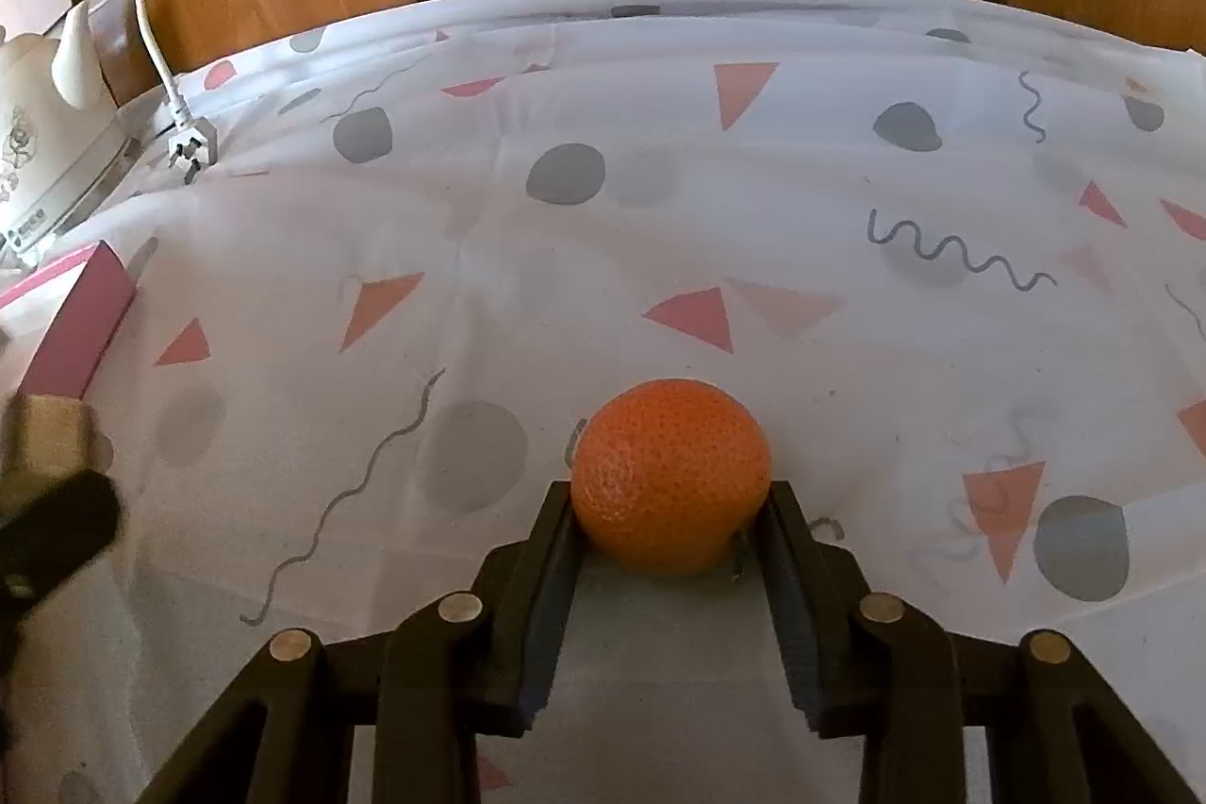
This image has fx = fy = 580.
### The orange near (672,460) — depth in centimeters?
9.9cm

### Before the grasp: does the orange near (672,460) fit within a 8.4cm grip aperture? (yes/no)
yes

